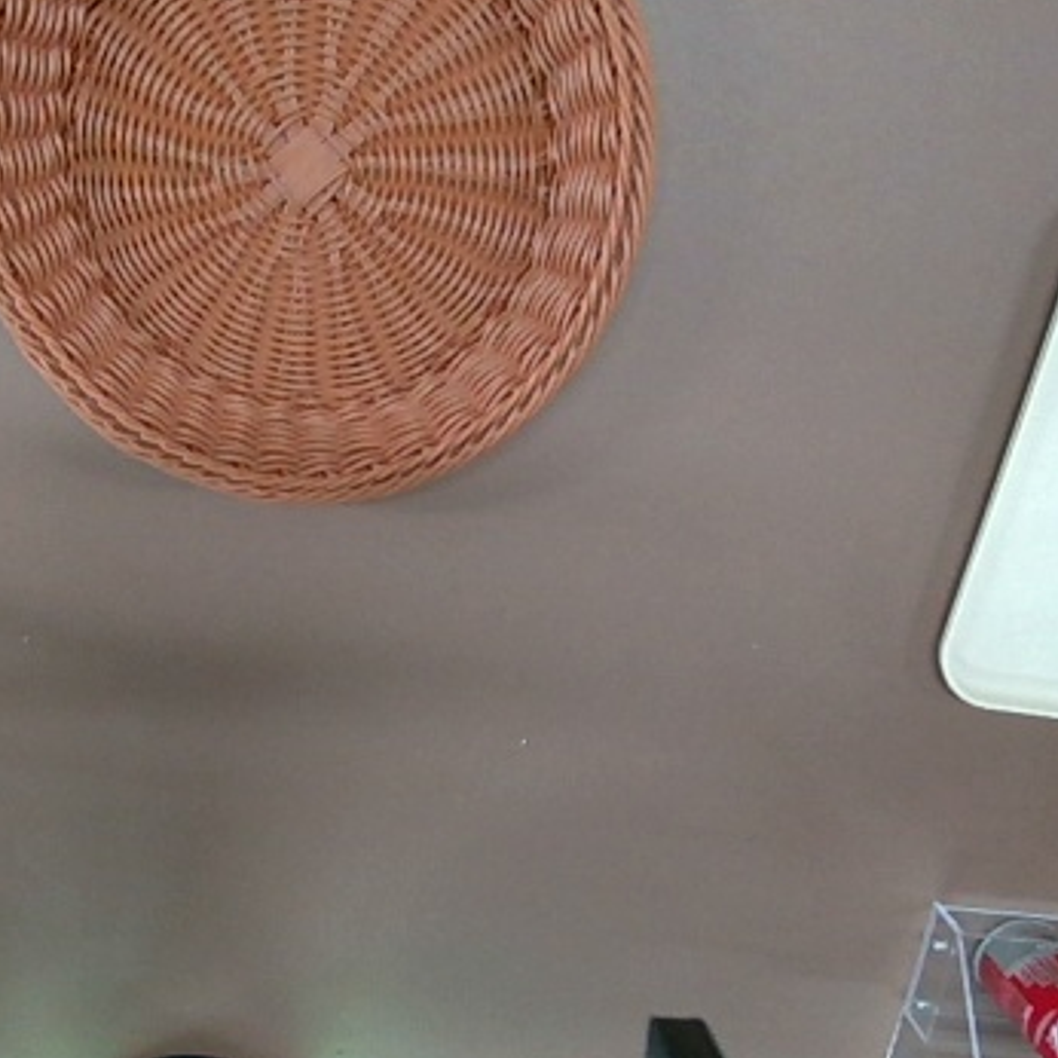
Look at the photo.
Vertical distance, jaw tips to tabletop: 46 cm
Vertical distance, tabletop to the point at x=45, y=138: 2 cm
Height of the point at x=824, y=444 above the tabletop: 0 cm
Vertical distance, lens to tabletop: 59 cm
